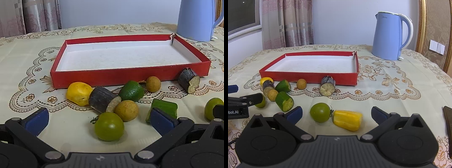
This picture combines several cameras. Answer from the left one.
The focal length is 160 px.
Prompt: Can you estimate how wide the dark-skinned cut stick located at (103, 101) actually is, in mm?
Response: Probably around 38mm.

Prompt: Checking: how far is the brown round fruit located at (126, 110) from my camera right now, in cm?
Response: 19.5cm or so.

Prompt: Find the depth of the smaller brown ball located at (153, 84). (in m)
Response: 0.247m.

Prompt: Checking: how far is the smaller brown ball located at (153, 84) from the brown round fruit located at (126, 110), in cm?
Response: Estimated: 8.0cm.

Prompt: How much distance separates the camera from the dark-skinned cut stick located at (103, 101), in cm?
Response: It's roughly 20.4cm from the lens.

